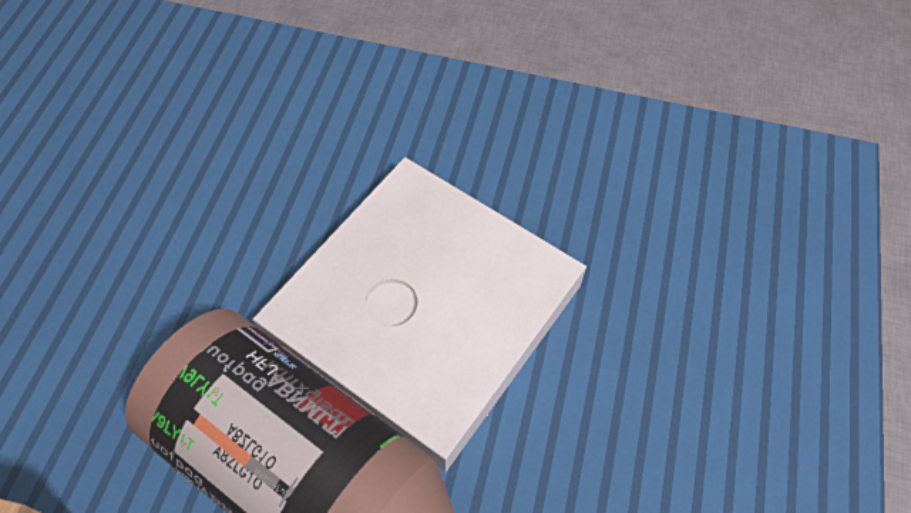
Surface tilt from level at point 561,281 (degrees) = 1
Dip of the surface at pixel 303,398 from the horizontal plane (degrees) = 30
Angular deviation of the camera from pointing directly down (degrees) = 30
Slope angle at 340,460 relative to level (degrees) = 10
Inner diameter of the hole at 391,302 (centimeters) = 3
